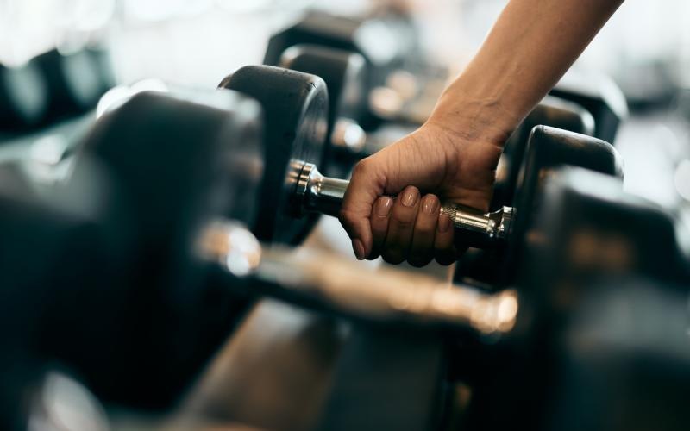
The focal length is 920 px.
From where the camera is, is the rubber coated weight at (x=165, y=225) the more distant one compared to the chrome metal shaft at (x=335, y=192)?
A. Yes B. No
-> B
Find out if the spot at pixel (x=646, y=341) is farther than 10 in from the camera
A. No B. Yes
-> B
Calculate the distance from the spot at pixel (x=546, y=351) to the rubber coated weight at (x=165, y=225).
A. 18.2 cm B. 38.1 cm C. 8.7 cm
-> A
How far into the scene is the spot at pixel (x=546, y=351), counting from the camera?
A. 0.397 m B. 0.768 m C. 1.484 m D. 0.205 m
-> A
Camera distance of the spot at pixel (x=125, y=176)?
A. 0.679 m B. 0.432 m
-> B
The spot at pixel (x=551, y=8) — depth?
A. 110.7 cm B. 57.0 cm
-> B
